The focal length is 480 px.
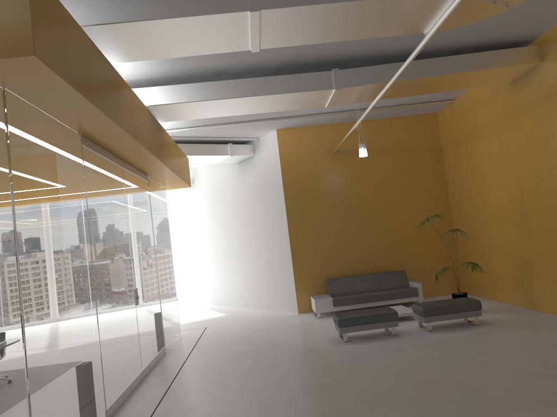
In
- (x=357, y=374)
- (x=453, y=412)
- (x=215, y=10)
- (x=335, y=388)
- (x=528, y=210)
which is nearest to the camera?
(x=453, y=412)

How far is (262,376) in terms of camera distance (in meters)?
6.50

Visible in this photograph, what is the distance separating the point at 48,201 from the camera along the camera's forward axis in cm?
451

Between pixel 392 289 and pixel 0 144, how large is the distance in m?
9.05

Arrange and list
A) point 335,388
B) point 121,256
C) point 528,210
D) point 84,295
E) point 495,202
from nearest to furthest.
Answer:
point 84,295 → point 335,388 → point 121,256 → point 528,210 → point 495,202

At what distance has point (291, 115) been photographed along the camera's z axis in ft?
35.1

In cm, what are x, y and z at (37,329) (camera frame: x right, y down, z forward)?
(-200, 101, 402)

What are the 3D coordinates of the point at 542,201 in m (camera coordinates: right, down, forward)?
(4.41, -0.11, 8.08)

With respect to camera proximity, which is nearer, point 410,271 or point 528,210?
point 528,210

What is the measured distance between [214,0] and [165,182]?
582 cm

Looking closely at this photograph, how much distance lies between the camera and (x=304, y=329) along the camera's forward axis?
943 cm

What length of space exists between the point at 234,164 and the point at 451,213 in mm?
5978

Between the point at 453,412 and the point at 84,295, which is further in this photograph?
the point at 84,295

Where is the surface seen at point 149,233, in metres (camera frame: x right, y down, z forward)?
(-2.32, 0.46, 8.68)

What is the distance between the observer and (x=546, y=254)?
26.7ft

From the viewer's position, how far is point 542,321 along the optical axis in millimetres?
7732

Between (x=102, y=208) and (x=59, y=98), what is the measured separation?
6.84 feet

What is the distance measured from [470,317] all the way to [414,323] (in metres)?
1.11

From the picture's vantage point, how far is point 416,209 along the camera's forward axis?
11.8m

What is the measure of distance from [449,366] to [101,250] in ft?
14.8

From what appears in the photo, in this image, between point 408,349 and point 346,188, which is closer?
point 408,349

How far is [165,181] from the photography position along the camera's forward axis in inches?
394

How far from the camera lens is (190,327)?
37.6 feet
